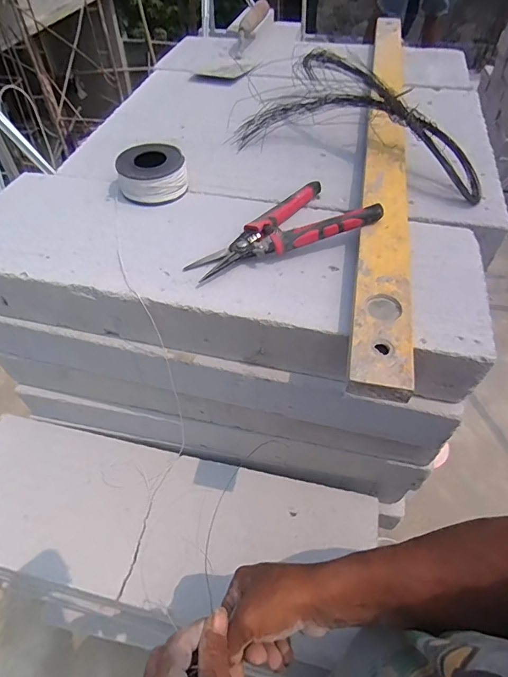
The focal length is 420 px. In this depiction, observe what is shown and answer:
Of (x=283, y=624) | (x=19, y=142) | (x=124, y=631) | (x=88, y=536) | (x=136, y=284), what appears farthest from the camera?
(x=19, y=142)

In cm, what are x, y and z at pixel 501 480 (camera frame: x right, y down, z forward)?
(83.4, 47.8, 140.1)

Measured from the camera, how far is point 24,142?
1827 millimetres

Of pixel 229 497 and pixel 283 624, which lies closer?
pixel 283 624

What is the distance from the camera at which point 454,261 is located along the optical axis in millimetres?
451

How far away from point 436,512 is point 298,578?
1156mm

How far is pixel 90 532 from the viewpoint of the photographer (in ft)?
1.828

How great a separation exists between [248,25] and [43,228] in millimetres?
657

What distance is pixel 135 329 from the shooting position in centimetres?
45.8

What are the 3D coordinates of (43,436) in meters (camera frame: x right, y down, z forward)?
(-0.327, 0.151, 0.646)

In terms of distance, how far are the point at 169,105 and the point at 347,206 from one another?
15.32 inches

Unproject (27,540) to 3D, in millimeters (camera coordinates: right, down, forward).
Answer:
(-298, 265, 548)

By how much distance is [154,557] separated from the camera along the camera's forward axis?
537 mm

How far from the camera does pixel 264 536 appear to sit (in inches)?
21.97

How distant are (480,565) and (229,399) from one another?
0.288 metres

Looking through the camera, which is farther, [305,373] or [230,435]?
[230,435]

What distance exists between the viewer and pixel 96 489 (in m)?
0.593

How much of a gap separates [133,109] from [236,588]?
2.340 ft

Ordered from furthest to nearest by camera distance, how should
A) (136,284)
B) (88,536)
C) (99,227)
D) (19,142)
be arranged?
(19,142) → (88,536) → (99,227) → (136,284)

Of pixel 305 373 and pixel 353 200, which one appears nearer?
pixel 305 373

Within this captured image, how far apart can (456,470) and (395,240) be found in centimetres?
124.2

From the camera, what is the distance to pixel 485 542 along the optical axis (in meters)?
0.320

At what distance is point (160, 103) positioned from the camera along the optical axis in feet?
2.304
